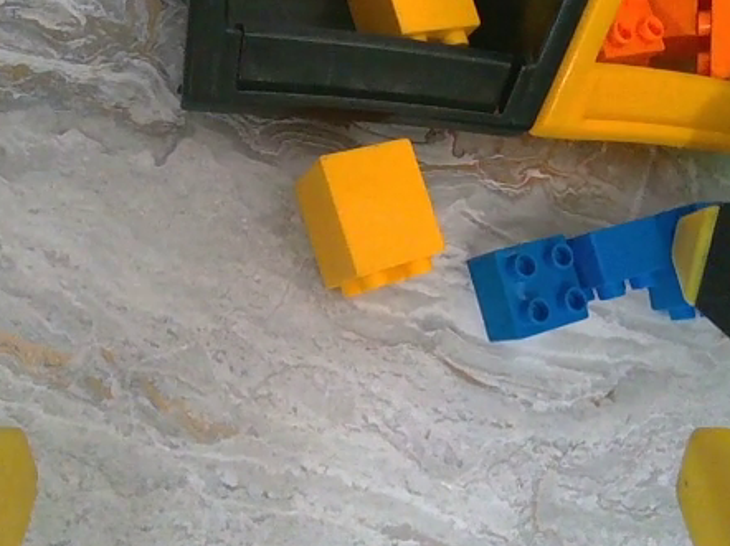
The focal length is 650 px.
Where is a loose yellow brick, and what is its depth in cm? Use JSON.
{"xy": [369, 216], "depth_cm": 19.7}
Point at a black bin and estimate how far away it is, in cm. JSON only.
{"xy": [355, 73], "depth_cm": 20.0}
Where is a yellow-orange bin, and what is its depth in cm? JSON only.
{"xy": [654, 114], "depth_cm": 23.9}
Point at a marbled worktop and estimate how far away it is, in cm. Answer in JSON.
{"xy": [58, 320], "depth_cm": 19.1}
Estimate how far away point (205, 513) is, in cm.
19.2
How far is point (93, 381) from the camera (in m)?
0.190
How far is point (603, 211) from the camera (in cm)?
26.9
